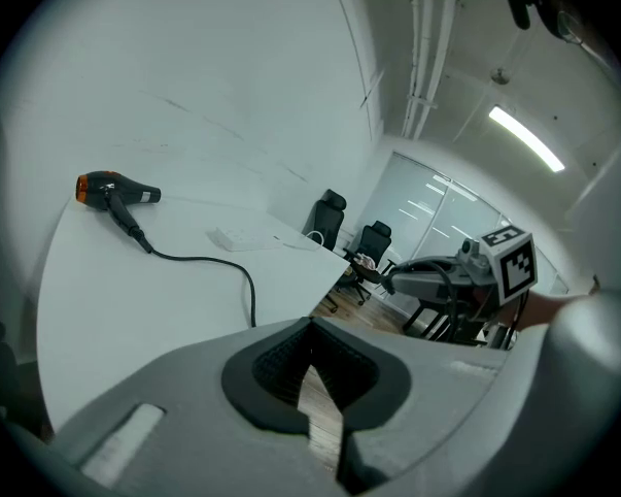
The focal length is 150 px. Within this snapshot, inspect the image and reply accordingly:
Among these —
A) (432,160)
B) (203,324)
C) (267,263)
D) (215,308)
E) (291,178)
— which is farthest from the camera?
(432,160)

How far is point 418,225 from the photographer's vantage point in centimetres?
220.1

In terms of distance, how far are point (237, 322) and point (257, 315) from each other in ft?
0.12

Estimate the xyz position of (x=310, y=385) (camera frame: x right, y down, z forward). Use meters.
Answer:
(-0.005, 0.924, 0.865)

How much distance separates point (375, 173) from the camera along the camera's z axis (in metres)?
2.32

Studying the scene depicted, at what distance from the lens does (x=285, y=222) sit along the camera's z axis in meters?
1.22

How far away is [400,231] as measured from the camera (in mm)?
2329

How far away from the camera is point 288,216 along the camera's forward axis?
47.58 inches

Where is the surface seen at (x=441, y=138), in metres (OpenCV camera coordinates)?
(2.211, -1.838, 1.781)

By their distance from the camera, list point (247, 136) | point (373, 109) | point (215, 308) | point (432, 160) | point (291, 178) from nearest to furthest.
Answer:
point (215, 308)
point (247, 136)
point (291, 178)
point (373, 109)
point (432, 160)

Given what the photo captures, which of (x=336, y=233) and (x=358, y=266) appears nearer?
(x=336, y=233)

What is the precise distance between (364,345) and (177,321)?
0.22 metres

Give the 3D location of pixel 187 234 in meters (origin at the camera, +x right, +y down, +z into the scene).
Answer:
(-0.302, -0.031, 0.327)

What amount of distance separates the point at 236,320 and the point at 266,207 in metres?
0.83

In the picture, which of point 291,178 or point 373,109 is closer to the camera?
point 291,178

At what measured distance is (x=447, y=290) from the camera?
0.14 m

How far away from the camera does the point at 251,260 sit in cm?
37.7

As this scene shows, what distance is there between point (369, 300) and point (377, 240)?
0.98 metres

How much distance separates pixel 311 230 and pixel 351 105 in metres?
1.29

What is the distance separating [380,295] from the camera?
2522 millimetres

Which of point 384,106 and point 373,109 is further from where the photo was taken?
point 384,106

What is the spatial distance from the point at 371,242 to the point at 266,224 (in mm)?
1998

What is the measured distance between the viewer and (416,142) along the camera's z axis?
1.97m
